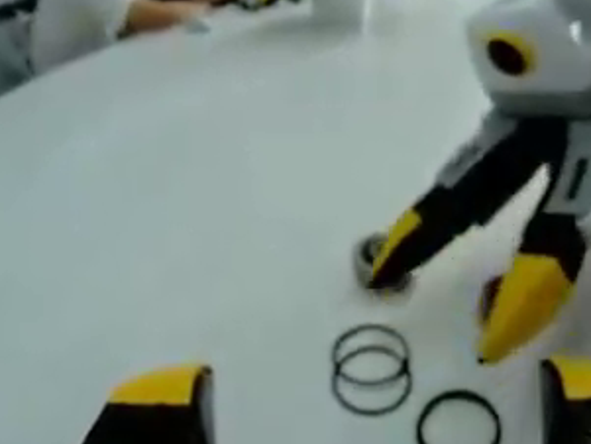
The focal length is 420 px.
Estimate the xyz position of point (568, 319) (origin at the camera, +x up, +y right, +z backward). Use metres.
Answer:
(-0.068, 0.170, -0.221)

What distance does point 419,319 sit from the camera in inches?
9.73

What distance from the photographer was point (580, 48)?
0.478 feet

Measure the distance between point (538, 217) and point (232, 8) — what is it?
4.203 feet

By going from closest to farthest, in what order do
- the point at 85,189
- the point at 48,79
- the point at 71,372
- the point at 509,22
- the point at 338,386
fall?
the point at 509,22
the point at 338,386
the point at 71,372
the point at 85,189
the point at 48,79

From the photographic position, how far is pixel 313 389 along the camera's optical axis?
8.73 inches

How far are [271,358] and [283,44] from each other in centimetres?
69.2

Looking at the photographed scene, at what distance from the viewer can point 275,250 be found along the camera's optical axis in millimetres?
316

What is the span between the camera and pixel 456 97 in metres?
0.495

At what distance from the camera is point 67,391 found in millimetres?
231

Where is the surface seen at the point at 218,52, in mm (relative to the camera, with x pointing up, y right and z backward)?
(336, -164, -786)

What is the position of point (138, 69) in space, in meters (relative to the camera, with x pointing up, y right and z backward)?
(0.295, -0.330, -0.768)

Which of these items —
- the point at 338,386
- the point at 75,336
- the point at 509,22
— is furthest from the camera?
the point at 75,336

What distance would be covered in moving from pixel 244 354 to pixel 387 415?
3.63 inches

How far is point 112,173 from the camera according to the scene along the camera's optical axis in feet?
1.447

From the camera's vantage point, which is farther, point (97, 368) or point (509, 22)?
point (97, 368)

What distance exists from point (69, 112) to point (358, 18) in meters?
0.628

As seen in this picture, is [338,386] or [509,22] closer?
[509,22]

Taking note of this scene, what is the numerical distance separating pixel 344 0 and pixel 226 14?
0.483 metres

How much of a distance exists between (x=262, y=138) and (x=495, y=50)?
0.316 m

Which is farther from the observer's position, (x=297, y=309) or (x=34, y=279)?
(x=34, y=279)

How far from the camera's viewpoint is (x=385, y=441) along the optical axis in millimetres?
191

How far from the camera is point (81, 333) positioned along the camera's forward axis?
0.269 m
